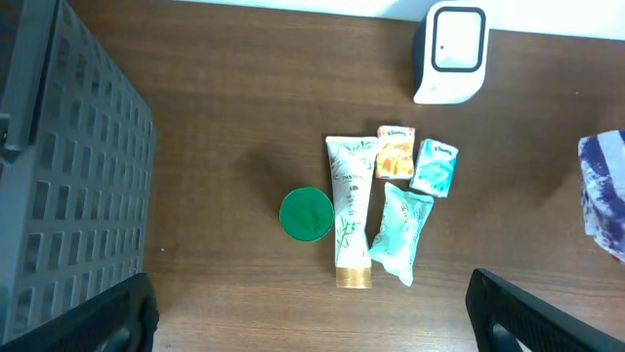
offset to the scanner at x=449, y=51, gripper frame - 18.7 cm right, 3.6 cm up and 39.8 cm forward
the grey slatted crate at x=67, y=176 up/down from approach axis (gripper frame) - 3.9 cm down
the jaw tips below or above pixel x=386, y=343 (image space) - above
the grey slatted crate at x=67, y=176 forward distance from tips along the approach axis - 15.7 cm
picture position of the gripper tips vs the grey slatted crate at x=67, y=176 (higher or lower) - lower
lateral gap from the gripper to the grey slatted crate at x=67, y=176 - 19.9 cm left
